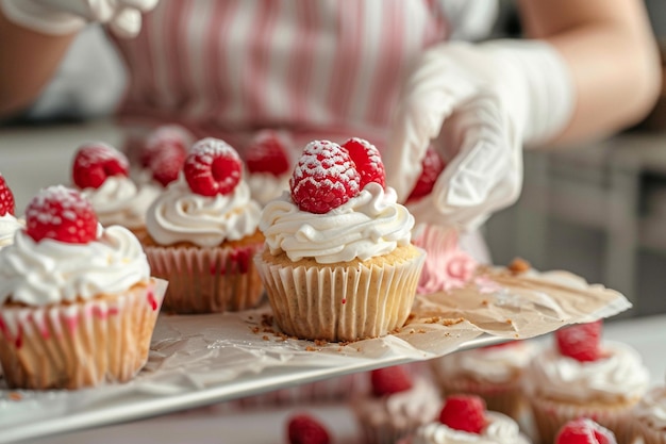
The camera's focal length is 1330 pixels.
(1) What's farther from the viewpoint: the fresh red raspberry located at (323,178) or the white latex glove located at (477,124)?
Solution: the white latex glove
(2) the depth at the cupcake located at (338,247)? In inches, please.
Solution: 21.7in
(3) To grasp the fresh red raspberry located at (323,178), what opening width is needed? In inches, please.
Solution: 1.1in
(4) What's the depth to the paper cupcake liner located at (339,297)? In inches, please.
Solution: 22.1in
